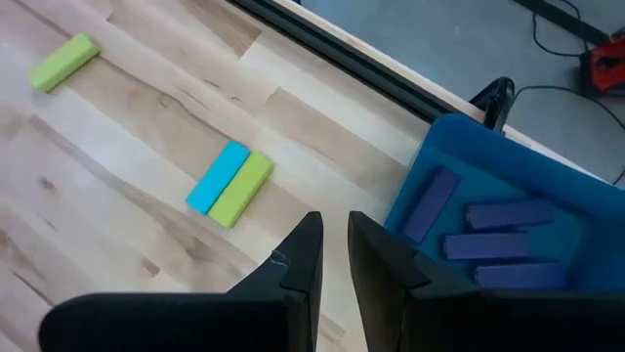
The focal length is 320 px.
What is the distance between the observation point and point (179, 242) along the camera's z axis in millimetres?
312

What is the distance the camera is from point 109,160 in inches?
13.05

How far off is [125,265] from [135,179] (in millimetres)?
86

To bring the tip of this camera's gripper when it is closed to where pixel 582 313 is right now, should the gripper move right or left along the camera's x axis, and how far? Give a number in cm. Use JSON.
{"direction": "right", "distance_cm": 2.0}

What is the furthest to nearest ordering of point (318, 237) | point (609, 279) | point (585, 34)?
point (585, 34) → point (609, 279) → point (318, 237)

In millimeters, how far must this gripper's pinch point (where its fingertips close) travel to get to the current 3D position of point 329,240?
204

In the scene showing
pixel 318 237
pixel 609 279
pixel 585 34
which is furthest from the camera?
pixel 585 34

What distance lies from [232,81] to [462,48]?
1.216 m

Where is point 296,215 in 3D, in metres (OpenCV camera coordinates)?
(-0.014, 0.042, 0.314)

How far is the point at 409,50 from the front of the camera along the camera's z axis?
1.268 m

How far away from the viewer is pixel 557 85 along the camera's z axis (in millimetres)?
1213

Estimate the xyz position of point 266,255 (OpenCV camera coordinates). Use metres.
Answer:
(-0.043, 0.079, 0.307)

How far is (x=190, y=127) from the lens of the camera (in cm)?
33.6

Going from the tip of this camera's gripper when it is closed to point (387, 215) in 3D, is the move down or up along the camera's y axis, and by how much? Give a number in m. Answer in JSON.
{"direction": "down", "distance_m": 0.023}

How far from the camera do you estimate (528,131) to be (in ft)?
3.873

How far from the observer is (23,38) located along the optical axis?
36.5 centimetres

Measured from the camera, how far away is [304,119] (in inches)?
13.13

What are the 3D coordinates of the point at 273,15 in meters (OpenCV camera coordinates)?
(-0.040, -0.171, 0.343)

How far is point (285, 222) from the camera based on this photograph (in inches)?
12.31

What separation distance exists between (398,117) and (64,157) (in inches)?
13.97

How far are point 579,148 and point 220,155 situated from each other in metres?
1.375

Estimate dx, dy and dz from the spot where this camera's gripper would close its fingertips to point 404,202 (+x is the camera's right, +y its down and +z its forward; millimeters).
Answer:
(81, 10, 200)

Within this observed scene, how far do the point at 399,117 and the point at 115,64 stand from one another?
32.0 cm

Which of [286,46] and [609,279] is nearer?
[609,279]

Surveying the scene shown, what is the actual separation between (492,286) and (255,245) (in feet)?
0.720

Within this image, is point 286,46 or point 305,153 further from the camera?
point 286,46

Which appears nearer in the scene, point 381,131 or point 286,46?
point 381,131
